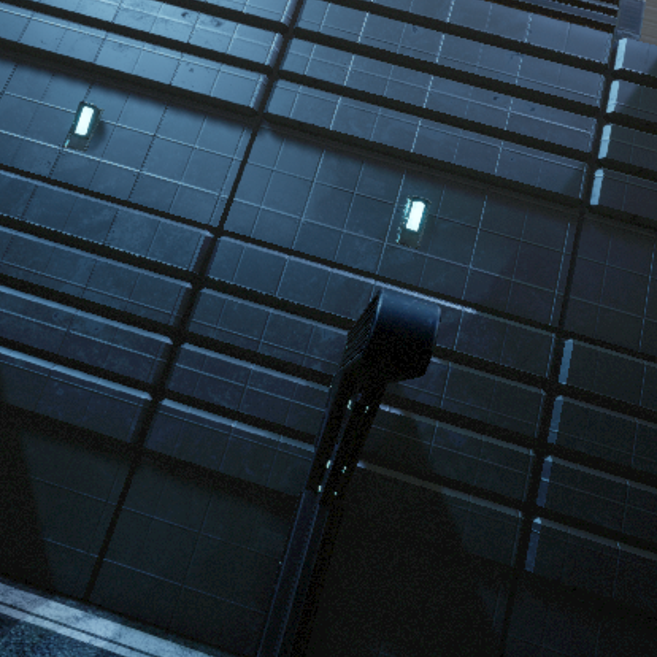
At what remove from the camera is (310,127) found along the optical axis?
8.78 m

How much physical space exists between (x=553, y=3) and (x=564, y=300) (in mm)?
6147

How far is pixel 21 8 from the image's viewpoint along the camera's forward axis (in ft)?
28.7

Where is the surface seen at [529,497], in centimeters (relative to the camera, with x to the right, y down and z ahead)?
(303, 251, 817)

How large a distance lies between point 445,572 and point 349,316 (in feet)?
13.3

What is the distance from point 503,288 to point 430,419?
2573mm

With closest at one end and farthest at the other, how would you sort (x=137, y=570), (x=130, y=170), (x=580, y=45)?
(x=137, y=570) < (x=130, y=170) < (x=580, y=45)

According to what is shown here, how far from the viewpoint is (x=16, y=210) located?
324 inches

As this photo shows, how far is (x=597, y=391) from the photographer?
8387 millimetres

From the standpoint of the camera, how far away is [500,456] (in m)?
8.17

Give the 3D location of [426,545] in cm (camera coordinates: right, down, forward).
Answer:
(145, 321, 814)

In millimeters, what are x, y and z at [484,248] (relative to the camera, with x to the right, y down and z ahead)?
(2695, -1431, 8824)

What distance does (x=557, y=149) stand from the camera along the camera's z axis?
8999mm

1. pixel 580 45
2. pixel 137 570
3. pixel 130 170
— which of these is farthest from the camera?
pixel 580 45

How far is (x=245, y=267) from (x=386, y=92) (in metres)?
4.12

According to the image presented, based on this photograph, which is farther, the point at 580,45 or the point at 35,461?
the point at 580,45

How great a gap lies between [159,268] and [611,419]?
7.66 meters

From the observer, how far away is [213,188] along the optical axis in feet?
28.5

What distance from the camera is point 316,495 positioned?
7634 mm

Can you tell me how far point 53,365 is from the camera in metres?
7.99

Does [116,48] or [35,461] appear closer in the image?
[35,461]

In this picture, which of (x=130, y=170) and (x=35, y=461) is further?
(x=130, y=170)

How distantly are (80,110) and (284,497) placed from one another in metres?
7.55
